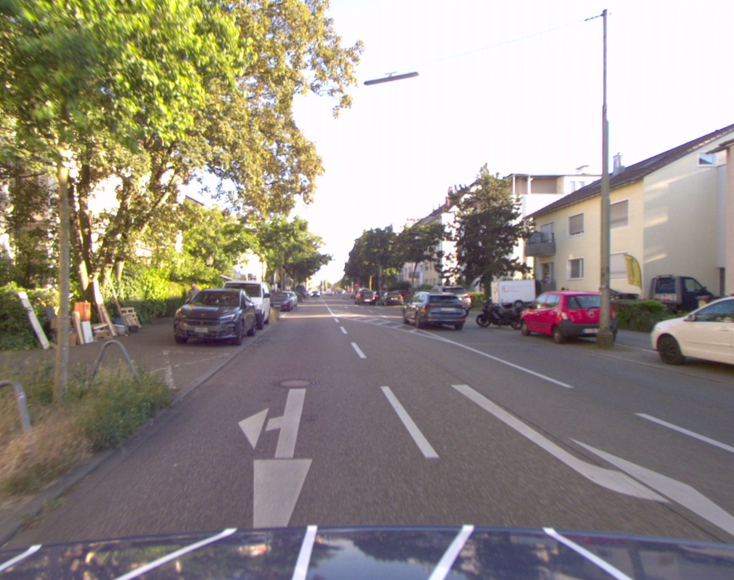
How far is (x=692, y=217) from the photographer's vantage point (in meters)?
28.5

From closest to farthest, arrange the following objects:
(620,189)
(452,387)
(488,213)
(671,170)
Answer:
(452,387) < (671,170) < (620,189) < (488,213)

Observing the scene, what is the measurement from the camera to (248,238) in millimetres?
21030

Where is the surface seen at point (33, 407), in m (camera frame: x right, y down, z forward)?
(-3.72, 1.29, 4.66)

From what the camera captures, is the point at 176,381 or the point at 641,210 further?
the point at 641,210

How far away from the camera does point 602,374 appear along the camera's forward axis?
9.76m

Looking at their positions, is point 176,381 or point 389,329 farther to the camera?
point 389,329

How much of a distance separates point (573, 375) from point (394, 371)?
3391 mm

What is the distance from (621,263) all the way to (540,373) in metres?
24.4

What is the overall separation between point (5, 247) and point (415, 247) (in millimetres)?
26362

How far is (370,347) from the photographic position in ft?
41.9

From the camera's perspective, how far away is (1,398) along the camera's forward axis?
166 inches

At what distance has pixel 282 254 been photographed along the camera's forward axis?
38.2 meters

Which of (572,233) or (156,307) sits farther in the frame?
(572,233)

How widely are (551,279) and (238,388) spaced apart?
35.5 meters

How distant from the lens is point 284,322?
23.0 m

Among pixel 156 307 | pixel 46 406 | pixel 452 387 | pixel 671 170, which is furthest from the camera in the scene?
pixel 671 170

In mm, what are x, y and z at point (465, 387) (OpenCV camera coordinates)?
(1510, 1592, 7685)

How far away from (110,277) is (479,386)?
39.2 ft

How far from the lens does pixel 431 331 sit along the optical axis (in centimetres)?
1809

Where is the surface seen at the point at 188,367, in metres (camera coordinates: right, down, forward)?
(-3.98, 1.69, 9.63)

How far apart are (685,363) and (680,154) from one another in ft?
76.3

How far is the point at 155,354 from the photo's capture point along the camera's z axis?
36.0 ft
